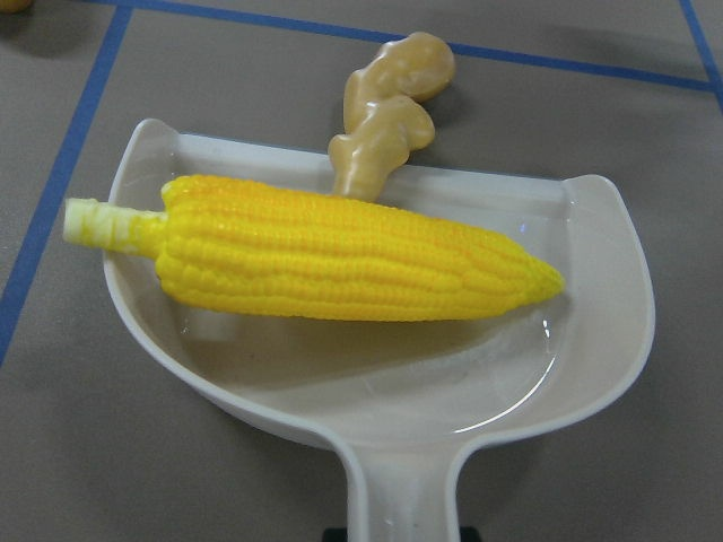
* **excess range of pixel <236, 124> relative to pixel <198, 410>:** 7.2 centimeters.
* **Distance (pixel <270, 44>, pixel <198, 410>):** 22.3 centimeters.
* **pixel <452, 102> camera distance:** 32.0 centimeters.
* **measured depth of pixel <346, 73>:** 31.9 centimeters.
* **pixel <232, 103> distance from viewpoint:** 29.5 centimeters.
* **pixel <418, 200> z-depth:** 28.0 centimeters.
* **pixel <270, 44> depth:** 32.1 centimeters.
